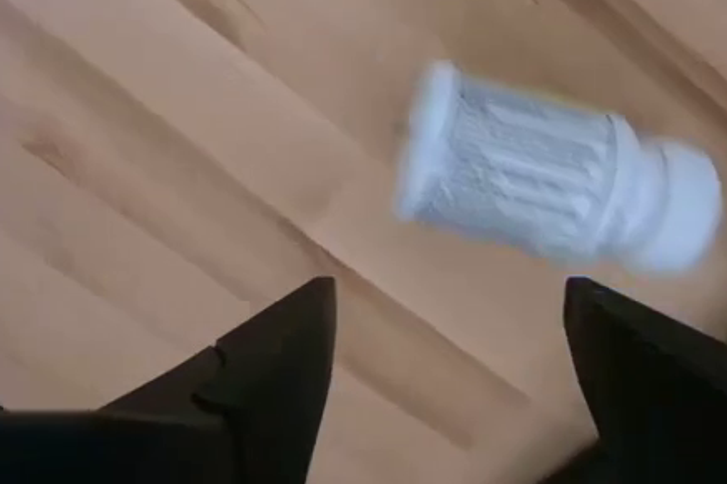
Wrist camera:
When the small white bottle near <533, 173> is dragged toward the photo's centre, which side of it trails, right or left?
right
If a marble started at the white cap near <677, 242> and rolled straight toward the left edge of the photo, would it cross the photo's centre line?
yes
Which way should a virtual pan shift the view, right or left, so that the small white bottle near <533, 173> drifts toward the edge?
left
